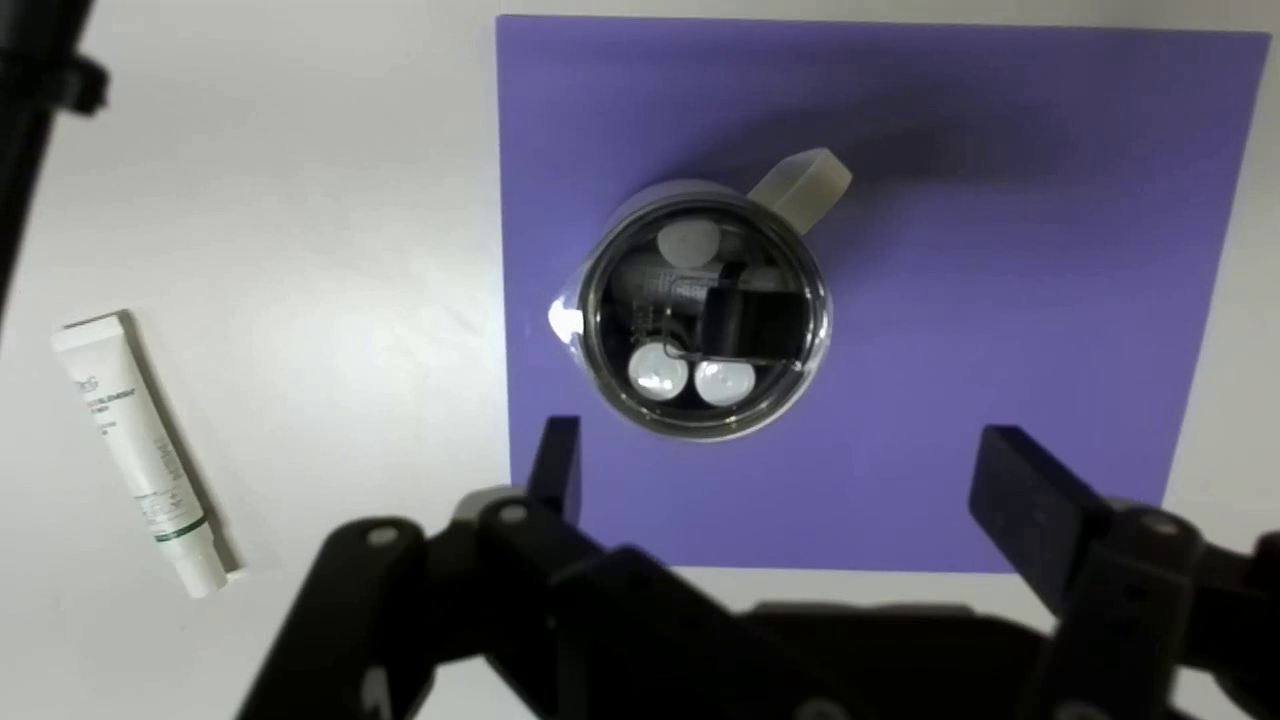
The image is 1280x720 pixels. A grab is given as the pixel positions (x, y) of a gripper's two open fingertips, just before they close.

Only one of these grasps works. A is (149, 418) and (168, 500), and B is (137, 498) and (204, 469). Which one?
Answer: B

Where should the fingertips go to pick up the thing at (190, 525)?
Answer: [[117, 478], [207, 456]]

